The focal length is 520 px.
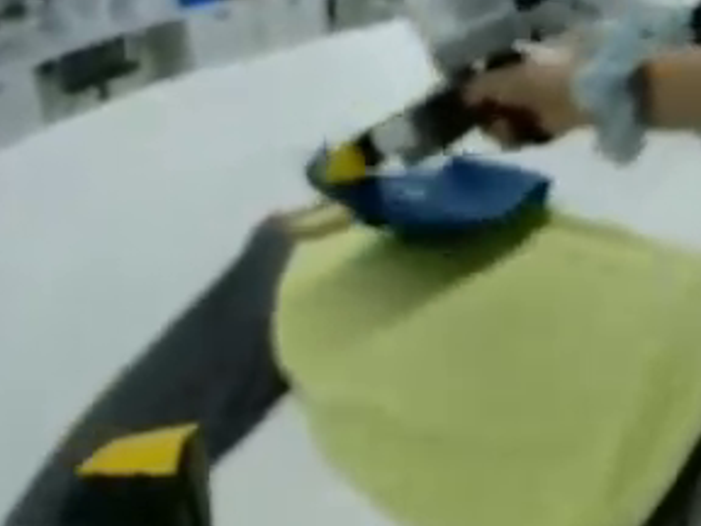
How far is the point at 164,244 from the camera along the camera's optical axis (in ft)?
1.794

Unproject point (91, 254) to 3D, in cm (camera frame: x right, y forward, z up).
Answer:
(-30.5, 54.8, 0.3)

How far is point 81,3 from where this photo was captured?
1.942 metres

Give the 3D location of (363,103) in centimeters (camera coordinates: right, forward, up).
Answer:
(1.5, 83.5, 26.2)

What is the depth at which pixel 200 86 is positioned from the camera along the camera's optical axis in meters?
1.025

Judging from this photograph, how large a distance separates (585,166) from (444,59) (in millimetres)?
368

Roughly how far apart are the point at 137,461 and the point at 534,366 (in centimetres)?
31.5

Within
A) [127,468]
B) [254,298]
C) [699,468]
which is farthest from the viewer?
[254,298]

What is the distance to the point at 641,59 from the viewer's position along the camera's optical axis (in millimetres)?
262

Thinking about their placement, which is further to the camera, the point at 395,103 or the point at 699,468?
the point at 395,103

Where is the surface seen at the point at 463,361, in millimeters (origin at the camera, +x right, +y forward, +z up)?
(81, 370, -73)

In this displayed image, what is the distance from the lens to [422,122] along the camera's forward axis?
12.94 inches

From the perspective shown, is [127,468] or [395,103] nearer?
[127,468]

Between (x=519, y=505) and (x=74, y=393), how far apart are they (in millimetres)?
349

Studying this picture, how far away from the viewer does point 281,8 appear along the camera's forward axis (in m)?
2.429

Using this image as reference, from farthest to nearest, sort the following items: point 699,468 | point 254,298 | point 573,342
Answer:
point 254,298
point 573,342
point 699,468

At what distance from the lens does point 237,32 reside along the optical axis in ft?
7.771

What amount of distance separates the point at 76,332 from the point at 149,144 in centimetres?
43.5

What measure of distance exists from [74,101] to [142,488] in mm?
3463

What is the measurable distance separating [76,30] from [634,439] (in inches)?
99.87

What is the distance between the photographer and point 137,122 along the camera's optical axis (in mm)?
890

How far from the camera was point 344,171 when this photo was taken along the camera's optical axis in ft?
1.238

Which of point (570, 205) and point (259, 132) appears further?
point (259, 132)
